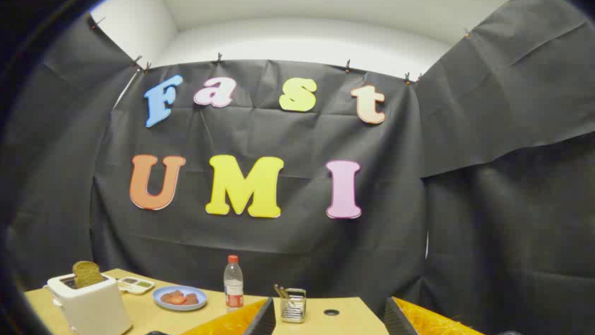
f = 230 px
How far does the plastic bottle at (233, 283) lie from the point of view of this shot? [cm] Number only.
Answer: 60.4
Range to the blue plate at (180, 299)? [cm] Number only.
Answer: 58.5
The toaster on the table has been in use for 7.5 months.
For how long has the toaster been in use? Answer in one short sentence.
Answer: The toaster has been in use for 7.5 months.
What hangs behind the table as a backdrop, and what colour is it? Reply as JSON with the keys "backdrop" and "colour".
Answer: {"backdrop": "fabric sheets", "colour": "black"}
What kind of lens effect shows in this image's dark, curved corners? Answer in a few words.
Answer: Wide-angle, fisheye-like distortion
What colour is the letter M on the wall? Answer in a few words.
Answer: Yellow
